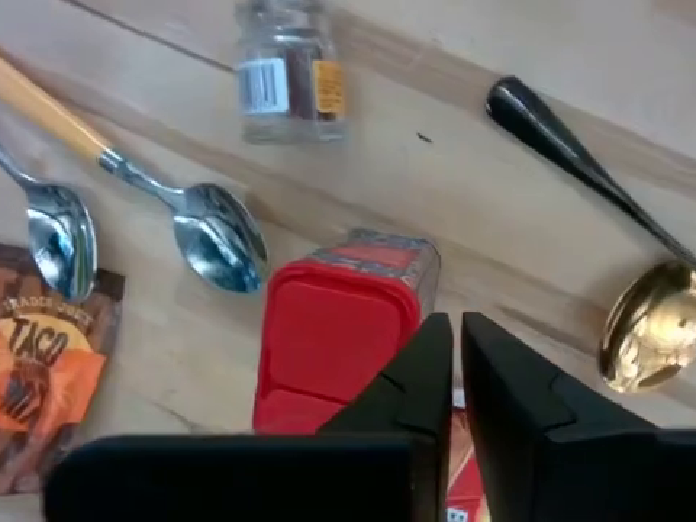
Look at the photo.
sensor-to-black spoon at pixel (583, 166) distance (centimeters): 20
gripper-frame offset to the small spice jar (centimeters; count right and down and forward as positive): (-6, -6, +9)
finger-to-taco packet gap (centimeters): 26
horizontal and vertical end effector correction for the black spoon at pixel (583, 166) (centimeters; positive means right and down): (+6, -2)
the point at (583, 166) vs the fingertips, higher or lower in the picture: higher
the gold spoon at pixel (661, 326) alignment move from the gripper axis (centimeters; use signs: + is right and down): (+9, +4)
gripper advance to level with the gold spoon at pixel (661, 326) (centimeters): 7
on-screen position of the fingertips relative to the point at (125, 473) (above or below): above
